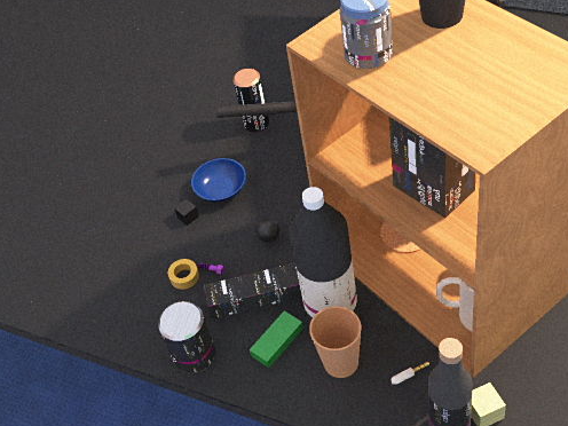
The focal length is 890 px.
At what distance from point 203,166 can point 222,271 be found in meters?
0.246

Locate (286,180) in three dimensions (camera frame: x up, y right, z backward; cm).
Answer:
(6.3, 0.5, -172.2)

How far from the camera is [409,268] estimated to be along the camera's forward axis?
5.081 feet

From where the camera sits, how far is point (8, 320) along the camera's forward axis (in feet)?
5.237

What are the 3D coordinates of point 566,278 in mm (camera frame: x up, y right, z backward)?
(-103, 442, -1440)

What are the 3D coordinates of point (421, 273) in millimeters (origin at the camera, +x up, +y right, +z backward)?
(-102, 234, -1539)

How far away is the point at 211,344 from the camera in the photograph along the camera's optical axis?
1467mm

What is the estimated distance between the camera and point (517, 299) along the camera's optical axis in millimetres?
1346

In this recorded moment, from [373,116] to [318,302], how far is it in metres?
0.316

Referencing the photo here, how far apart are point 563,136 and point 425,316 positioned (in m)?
0.455

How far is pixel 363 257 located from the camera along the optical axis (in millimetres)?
1576

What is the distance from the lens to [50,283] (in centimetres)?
163.7

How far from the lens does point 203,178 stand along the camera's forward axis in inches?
68.34

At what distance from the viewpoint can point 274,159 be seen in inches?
69.30

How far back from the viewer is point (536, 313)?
143.9 centimetres
